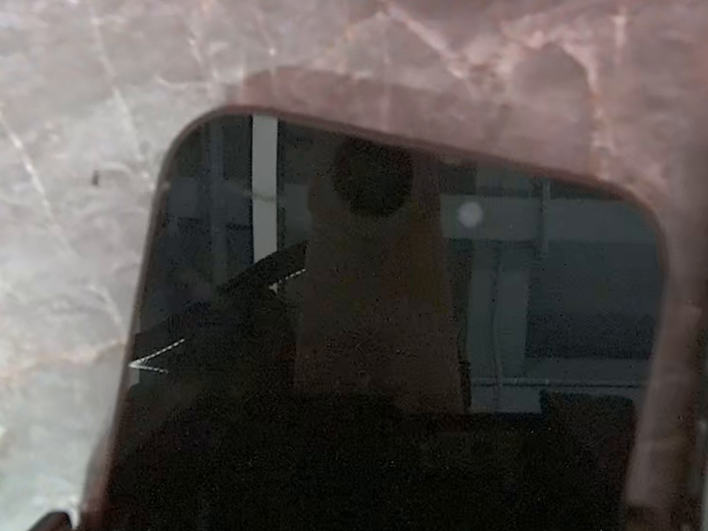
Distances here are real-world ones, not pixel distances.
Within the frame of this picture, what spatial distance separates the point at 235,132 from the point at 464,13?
3.8 cm

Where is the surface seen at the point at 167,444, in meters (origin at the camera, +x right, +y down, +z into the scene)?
(-0.028, 0.024, 0.099)

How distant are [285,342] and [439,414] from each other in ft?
0.08

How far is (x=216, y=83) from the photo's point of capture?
0.317 feet

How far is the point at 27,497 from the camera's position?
0.10 m

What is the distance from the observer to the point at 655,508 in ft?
0.34

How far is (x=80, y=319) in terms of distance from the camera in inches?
3.98

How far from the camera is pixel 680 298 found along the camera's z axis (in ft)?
0.32

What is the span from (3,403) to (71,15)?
0.189ft

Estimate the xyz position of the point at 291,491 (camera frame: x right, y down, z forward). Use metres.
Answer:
(-0.009, 0.030, 0.098)

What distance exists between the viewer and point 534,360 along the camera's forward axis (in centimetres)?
9.7

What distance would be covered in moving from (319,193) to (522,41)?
1.48 inches

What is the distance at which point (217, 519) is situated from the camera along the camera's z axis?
0.323 ft

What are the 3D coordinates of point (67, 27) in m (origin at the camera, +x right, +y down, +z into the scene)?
(-0.045, -0.035, 0.096)

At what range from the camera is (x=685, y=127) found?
0.316 feet

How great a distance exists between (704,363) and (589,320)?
0.02m

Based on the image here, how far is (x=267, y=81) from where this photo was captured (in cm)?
9.7
